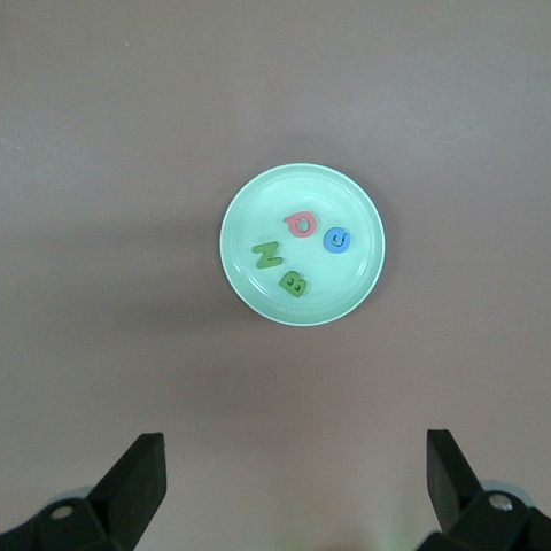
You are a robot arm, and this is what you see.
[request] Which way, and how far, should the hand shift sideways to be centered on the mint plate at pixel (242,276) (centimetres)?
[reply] Seen from the wrist camera, the mint plate at pixel (242,276) is offset from the fingertips by 8.8 cm left.
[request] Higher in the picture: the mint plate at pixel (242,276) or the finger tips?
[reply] In the picture, the mint plate at pixel (242,276) appears higher than the finger tips.
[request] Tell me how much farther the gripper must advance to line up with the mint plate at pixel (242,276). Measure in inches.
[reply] Depth-wise, along the approach, the mint plate at pixel (242,276) lies in front of the fingers by 15.7 in.
